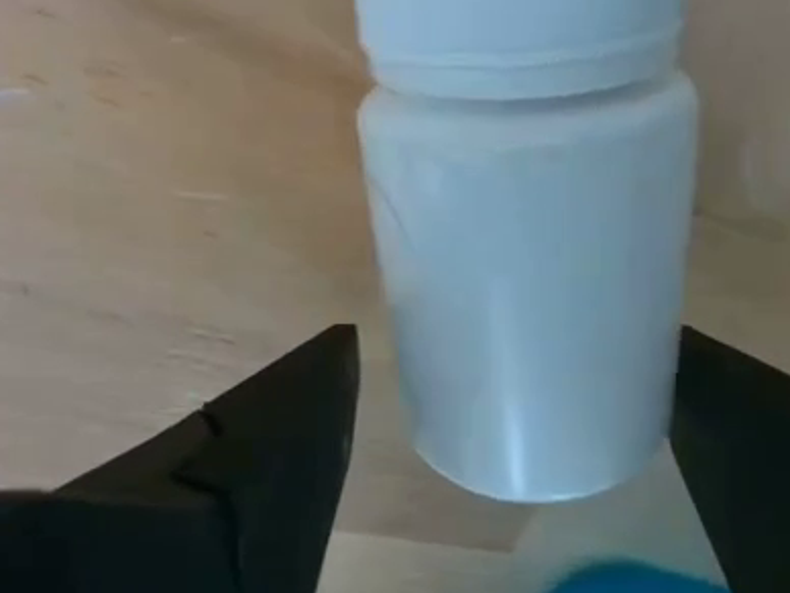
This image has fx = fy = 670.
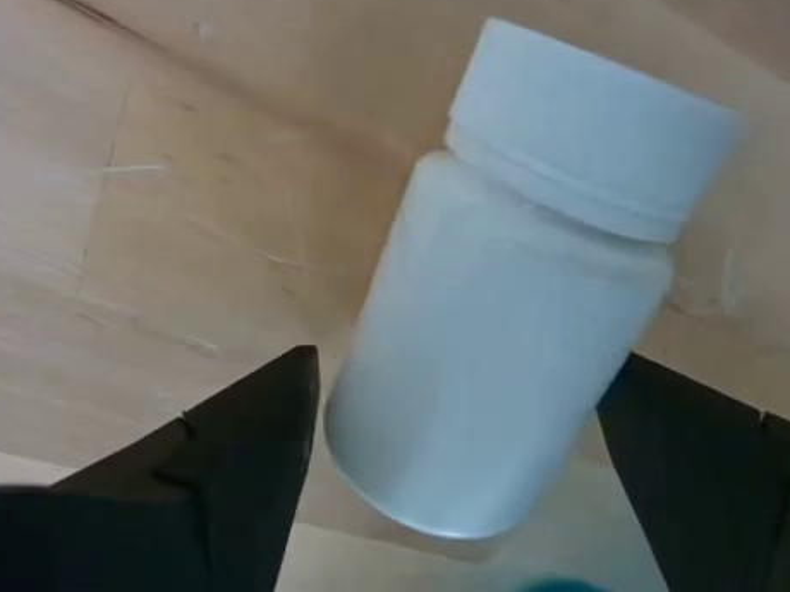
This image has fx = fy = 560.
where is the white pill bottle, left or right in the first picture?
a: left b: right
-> b
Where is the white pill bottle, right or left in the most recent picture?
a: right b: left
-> a
